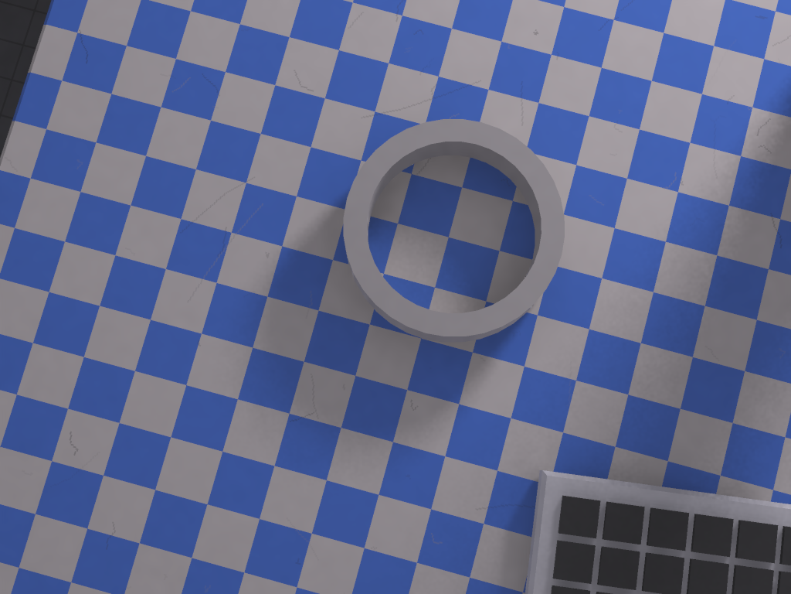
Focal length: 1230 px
| camera range to the point at [446, 343] | 551 mm |
| real distance the point at [192, 496] to the point at [578, 506] | 168 mm |
| depth reading for the point at [578, 506] | 524 mm |
| the point at [535, 152] observed depth | 563 mm |
| the point at [1, 523] distance from viewpoint | 540 mm |
| estimated depth of the point at [772, 69] | 569 mm |
| camera-to-point at [192, 496] distance | 542 mm |
| real distance the point at [535, 152] to the point at [772, 69] | 117 mm |
